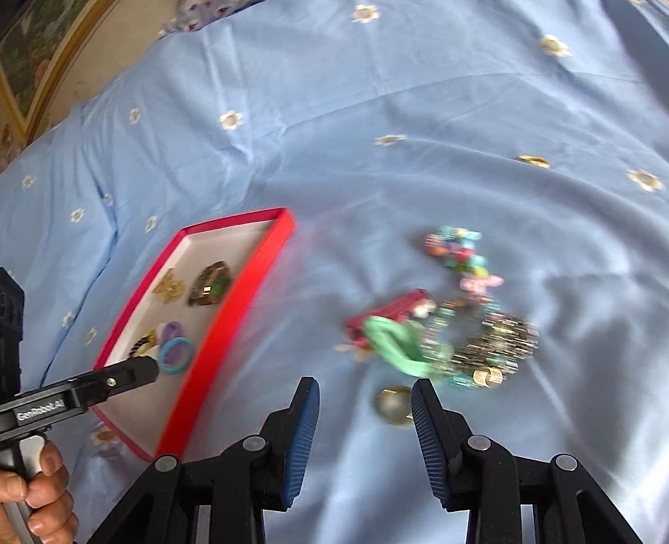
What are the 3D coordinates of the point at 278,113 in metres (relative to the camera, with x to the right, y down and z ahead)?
(-0.110, -0.300, 0.513)

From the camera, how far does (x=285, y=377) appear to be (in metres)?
0.20

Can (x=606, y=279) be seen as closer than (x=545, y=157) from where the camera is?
Yes

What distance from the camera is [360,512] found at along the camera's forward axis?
11.0 centimetres

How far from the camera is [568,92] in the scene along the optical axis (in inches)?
11.42

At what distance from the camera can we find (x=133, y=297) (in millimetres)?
352

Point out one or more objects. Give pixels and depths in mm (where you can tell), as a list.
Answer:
- box (237, 304): 262 mm
- gold ring (396, 405)

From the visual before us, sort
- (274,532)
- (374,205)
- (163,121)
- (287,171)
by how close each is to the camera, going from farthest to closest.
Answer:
(163,121)
(287,171)
(374,205)
(274,532)

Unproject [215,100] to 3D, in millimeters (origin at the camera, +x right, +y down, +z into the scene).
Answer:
(-248, -356, 517)

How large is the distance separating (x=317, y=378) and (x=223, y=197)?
466mm

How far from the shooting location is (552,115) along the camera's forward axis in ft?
0.97

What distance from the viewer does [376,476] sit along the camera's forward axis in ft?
0.40

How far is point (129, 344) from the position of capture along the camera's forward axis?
0.33m

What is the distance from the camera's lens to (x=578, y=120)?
276mm

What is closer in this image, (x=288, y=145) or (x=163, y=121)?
(x=288, y=145)

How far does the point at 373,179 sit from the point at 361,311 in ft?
0.57

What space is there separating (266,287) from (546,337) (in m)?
0.24

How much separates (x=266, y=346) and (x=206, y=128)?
1.713ft
